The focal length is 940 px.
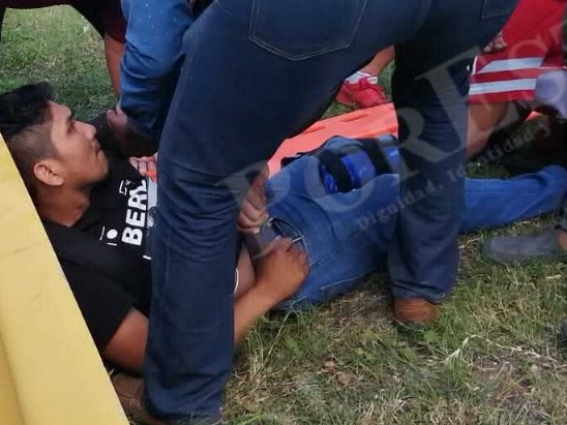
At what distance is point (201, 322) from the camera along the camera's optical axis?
7.49ft

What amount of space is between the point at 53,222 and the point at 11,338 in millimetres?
1164

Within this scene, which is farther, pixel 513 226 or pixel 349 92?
pixel 349 92

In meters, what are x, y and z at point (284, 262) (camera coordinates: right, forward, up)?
(0.00, 2.75, -0.14)

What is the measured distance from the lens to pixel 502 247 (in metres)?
3.33

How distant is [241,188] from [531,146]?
7.36 ft

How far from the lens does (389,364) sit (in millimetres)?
2767

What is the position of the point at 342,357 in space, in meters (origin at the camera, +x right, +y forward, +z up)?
(0.17, 2.79, -0.42)

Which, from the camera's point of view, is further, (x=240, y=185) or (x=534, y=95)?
(x=534, y=95)

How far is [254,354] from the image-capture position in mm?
2716

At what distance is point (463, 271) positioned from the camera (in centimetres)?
329

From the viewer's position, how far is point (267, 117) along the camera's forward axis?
6.85 ft

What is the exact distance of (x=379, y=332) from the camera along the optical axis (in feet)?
9.58

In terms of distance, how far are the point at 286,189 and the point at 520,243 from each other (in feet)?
2.67

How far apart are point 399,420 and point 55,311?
1.16m

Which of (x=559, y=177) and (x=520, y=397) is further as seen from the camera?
(x=559, y=177)

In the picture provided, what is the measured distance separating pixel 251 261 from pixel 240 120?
85 cm

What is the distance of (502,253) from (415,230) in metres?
0.59

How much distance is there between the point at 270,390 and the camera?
2.61m

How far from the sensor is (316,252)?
9.85 feet

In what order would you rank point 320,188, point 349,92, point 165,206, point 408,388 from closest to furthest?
point 165,206 → point 408,388 → point 320,188 → point 349,92

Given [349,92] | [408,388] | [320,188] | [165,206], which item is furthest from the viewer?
[349,92]

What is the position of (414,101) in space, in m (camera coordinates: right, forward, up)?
(0.36, 2.71, 0.31)
